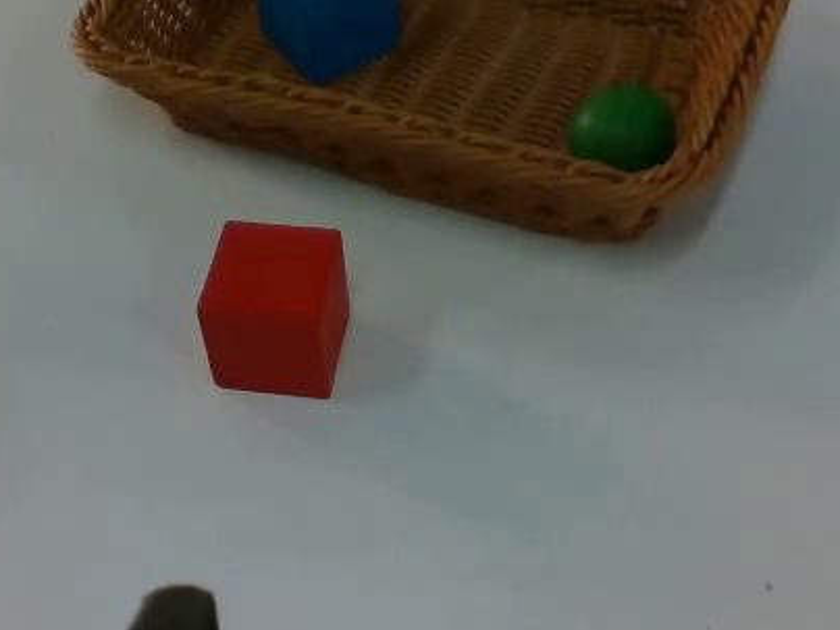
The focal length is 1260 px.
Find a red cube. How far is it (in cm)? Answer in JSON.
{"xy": [271, 308], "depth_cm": 46.6}
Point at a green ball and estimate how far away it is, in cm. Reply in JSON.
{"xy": [622, 129], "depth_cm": 51.0}
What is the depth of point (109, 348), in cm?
53.0
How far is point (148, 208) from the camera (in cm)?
58.4
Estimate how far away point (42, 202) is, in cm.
59.5
